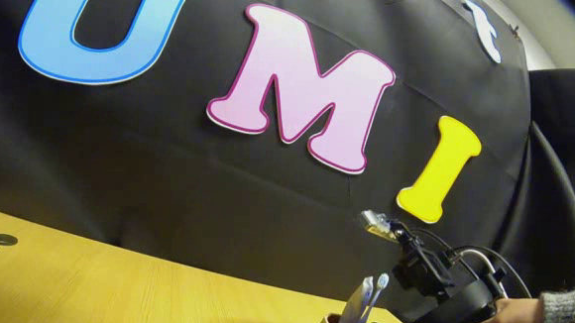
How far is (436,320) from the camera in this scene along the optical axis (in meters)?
0.275

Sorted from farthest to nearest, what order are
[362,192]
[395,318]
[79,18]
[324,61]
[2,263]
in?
1. [395,318]
2. [362,192]
3. [324,61]
4. [79,18]
5. [2,263]

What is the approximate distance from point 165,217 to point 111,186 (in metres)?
0.129

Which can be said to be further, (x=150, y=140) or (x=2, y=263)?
(x=150, y=140)

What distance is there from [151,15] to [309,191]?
500 millimetres

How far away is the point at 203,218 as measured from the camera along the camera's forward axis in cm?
60.8

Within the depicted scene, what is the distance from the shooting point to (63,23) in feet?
1.446

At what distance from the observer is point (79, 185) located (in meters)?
0.518

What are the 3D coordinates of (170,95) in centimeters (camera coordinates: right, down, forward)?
(-19.8, -14.1, 53.3)

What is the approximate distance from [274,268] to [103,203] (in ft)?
1.328

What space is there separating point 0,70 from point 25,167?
9.45 inches

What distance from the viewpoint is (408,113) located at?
72.5 centimetres

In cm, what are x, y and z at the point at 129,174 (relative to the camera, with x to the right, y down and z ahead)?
(-29.3, 2.0, 54.3)

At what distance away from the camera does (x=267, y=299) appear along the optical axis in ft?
1.938

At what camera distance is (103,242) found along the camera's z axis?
1.840 feet

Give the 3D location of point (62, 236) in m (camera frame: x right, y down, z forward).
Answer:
(-0.444, 0.154, 0.500)

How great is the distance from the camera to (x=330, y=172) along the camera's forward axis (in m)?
0.668

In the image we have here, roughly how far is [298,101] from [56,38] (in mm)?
475

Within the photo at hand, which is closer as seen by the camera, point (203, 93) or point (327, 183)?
point (203, 93)

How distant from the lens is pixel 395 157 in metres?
0.723

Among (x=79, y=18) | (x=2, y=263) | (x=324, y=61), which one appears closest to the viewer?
(x=2, y=263)

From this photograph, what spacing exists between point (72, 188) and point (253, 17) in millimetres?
527

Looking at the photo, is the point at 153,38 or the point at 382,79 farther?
the point at 382,79
